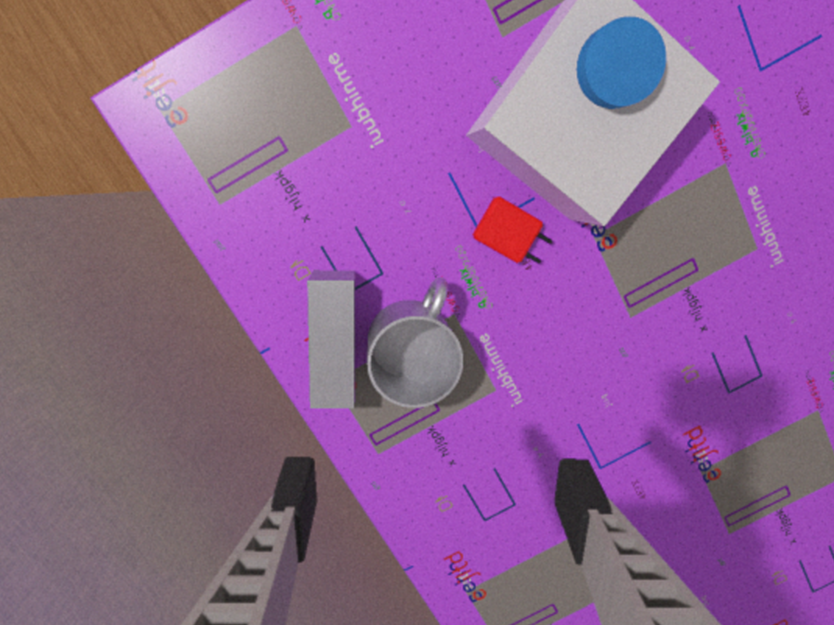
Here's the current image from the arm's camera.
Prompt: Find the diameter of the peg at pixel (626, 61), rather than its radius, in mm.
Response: 55

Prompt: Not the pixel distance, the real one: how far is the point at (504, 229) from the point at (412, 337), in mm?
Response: 122

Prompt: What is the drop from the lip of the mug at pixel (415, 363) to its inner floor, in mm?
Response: 64

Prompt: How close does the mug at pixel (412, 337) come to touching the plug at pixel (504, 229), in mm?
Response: 45

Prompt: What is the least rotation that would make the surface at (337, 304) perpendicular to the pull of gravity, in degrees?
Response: 0

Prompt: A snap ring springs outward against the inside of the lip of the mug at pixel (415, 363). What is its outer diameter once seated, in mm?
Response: 71

